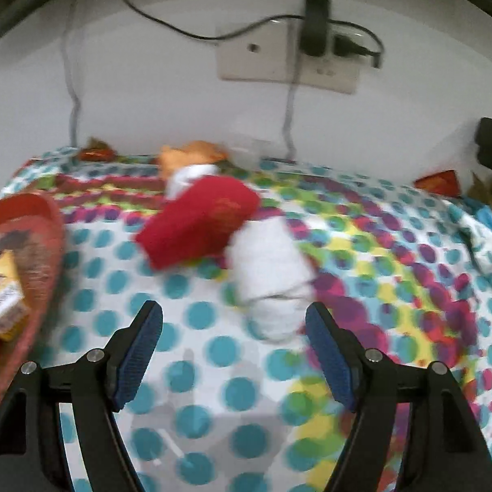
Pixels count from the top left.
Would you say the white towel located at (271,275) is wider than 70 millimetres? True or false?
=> False.
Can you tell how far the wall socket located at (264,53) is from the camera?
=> 231 millimetres.
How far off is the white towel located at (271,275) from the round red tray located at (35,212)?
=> 324 millimetres.
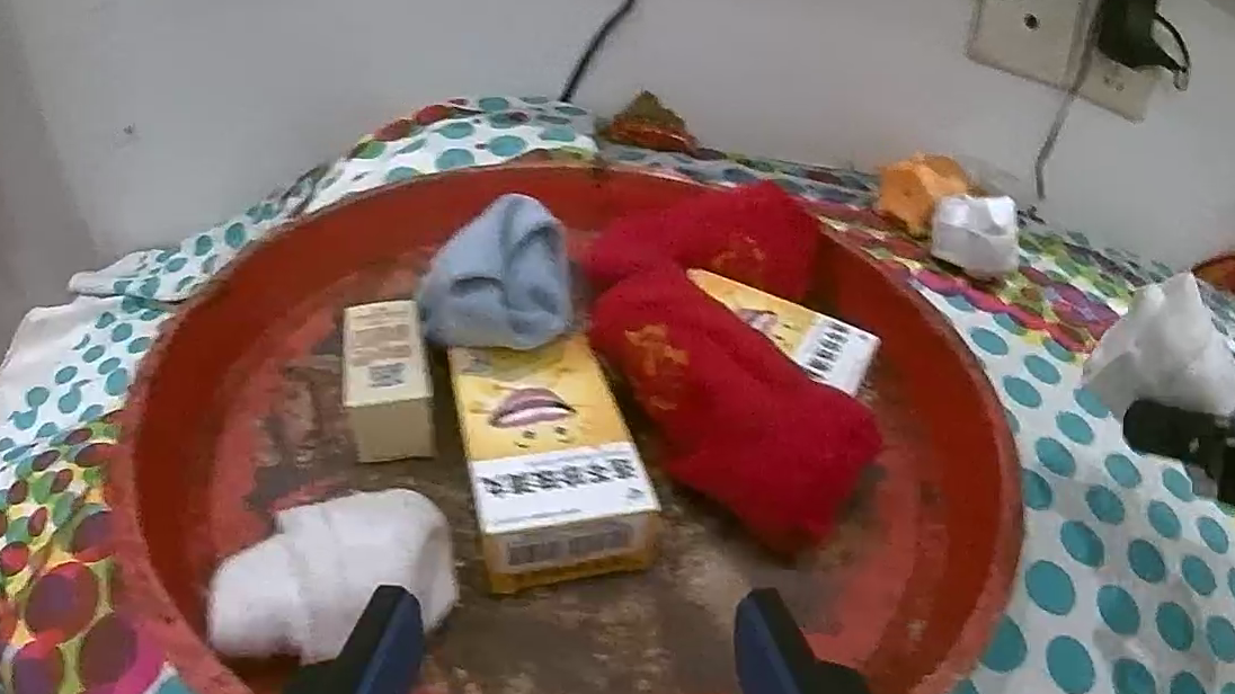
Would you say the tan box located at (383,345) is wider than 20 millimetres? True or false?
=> True.
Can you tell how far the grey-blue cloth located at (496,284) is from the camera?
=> 218 millimetres.
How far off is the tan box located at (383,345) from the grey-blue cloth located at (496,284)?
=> 56 millimetres.
